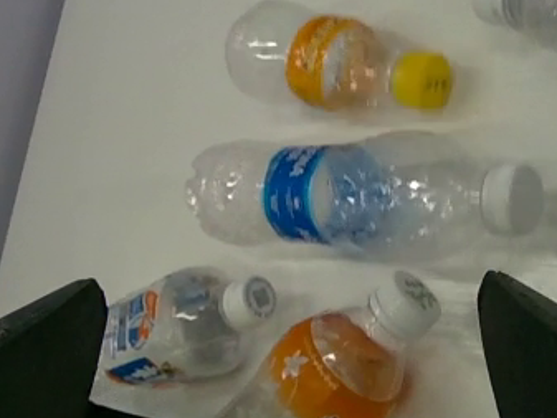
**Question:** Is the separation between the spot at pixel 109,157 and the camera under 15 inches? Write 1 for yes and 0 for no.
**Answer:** 0

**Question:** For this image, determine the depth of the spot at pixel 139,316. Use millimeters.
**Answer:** 419 millimeters, roughly.

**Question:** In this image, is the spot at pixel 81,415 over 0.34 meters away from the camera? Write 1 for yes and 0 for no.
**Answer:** 0

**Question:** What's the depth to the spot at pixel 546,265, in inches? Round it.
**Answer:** Roughly 11 inches.

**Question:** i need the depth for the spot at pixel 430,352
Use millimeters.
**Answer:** Somewhere near 326 millimeters.

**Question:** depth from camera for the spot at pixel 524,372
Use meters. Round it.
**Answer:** The depth is 0.11 meters.

